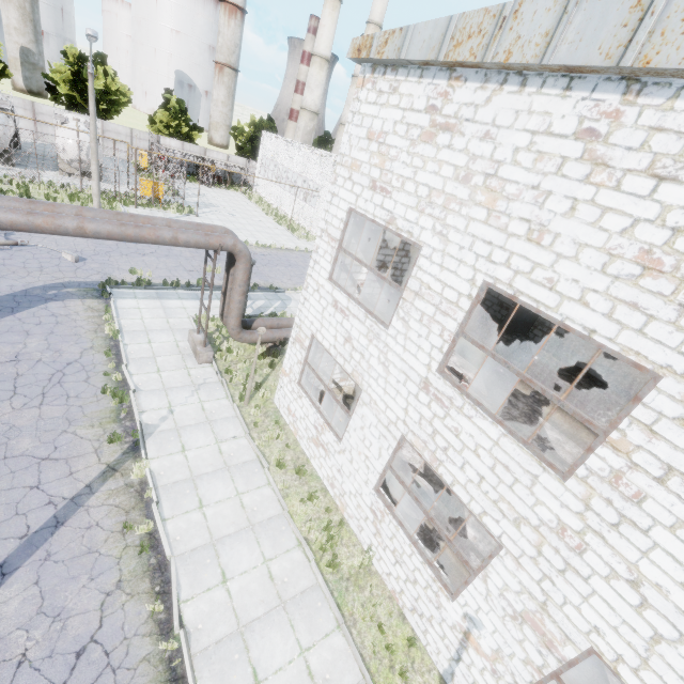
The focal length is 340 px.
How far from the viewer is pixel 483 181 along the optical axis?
6109 mm

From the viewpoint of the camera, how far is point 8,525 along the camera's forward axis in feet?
25.0

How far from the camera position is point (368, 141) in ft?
27.5

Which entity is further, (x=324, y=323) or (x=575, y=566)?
(x=324, y=323)

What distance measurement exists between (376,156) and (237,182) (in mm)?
45571

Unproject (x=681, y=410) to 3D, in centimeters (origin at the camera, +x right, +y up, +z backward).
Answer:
(424, -86, -427)

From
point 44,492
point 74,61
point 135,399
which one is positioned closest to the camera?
point 44,492

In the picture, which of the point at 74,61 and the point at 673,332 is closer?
the point at 673,332

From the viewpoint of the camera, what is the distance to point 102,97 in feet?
132

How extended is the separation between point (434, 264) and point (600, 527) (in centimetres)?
514

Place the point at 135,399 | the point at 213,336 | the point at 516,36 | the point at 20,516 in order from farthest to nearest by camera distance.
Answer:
the point at 213,336 > the point at 135,399 > the point at 20,516 > the point at 516,36

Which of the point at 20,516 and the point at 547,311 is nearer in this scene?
the point at 547,311

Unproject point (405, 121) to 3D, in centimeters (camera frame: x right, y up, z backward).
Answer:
(138, 478, -741)

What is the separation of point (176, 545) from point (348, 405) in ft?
22.1

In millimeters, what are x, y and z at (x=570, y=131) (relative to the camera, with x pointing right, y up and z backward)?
(3346, 3080, -5016)

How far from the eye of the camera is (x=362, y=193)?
28.3ft

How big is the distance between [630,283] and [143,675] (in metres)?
10.4

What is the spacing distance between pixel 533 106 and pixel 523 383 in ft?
25.2

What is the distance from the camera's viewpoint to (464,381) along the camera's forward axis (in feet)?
30.8

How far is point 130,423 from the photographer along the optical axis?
10.8m

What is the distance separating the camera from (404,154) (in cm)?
750

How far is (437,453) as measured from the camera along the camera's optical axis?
24.0 ft

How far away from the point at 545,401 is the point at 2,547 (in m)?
13.7
